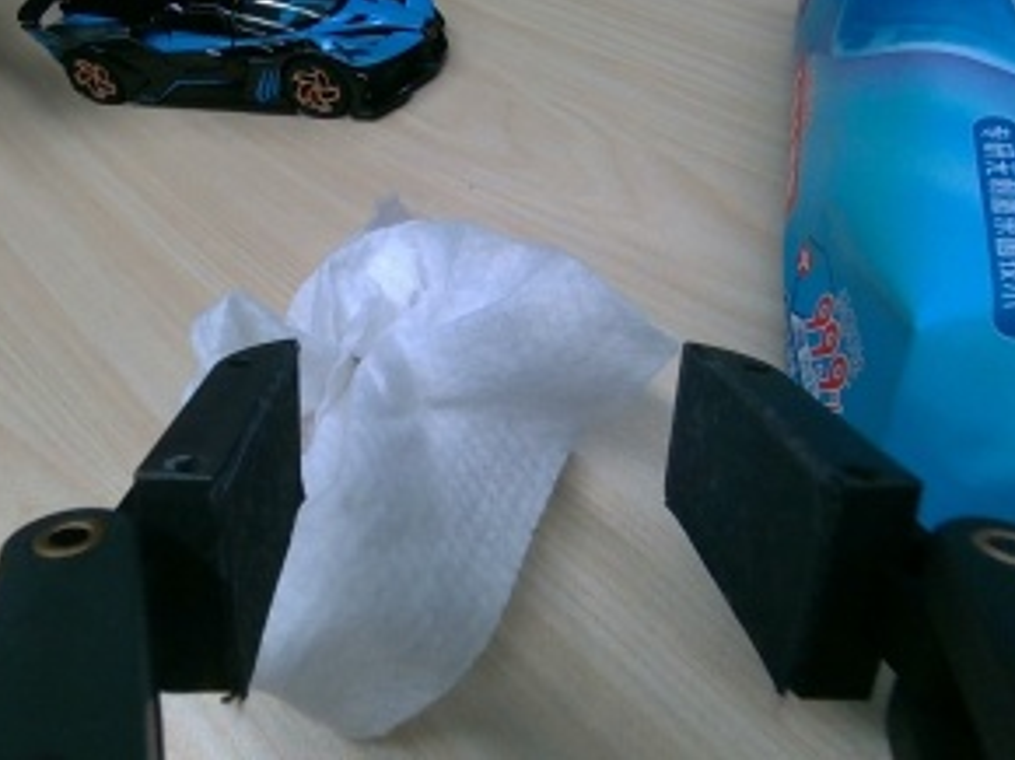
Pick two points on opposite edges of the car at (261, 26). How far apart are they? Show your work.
True span ≈ 15.7 cm
Opposite edges: (19, 11), (445, 38)
Span in the image = √((445 − 19)² + (38 − 11)²) = 427 px
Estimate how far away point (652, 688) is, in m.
0.133
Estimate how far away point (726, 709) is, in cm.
12.9
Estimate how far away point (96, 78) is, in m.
0.277
